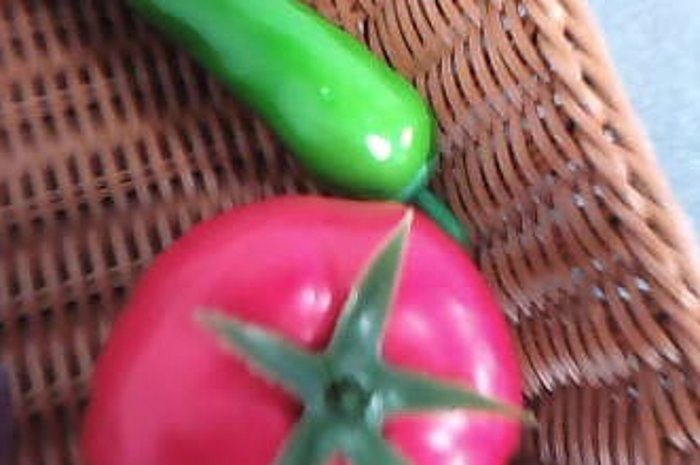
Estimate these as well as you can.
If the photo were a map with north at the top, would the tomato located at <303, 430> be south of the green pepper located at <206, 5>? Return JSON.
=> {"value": "yes"}
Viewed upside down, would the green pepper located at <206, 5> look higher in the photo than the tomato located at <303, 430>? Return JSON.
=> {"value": "no"}
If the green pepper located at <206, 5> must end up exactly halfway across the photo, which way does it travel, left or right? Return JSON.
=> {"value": "right"}
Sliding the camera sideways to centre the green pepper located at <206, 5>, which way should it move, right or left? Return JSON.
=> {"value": "left"}
